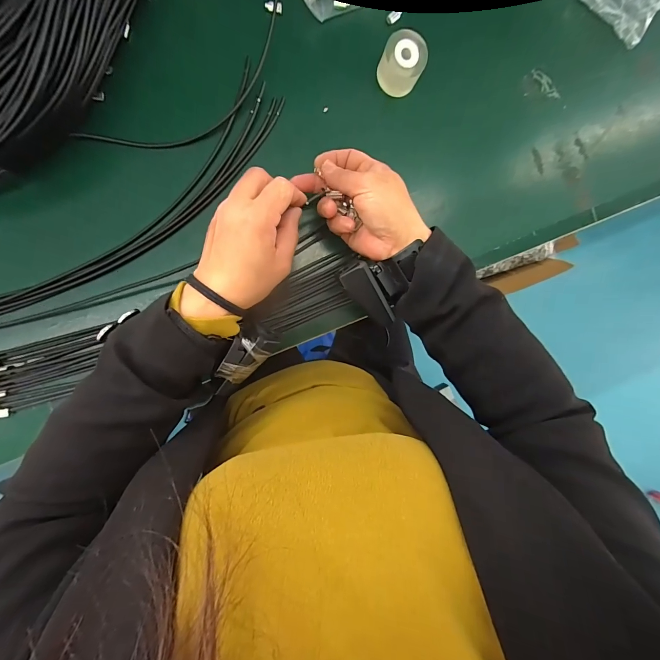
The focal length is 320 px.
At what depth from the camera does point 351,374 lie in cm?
40.3

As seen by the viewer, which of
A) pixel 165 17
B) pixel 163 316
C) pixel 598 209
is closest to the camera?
pixel 163 316

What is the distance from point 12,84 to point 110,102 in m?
0.083

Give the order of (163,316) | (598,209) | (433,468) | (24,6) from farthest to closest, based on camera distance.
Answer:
(598,209) > (24,6) > (163,316) > (433,468)

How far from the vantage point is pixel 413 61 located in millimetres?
328

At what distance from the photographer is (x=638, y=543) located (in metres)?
0.189

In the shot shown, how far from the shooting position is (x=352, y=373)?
15.96 inches

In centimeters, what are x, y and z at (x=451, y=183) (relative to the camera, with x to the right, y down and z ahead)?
(21.0, -25.2, 54.9)

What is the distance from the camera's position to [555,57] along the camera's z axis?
0.405 m

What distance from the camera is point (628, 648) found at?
0.445ft

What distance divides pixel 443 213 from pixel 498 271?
44.1 centimetres

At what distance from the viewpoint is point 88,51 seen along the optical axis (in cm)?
28.8

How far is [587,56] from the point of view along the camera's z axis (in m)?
0.386

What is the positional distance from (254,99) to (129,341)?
28.0cm

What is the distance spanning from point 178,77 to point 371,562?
1.720 ft

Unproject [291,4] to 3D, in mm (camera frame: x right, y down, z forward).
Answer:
(-40, -345, 338)

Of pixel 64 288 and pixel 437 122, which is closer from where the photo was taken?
pixel 64 288

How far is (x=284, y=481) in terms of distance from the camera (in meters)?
0.180

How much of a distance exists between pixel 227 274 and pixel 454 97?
48.0 centimetres

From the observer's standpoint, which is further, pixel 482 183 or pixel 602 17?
pixel 482 183

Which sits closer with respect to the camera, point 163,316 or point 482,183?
point 163,316

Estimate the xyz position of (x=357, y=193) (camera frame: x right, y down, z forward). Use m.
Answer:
(0.024, -0.118, 0.276)

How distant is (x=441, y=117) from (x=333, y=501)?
1.894 ft
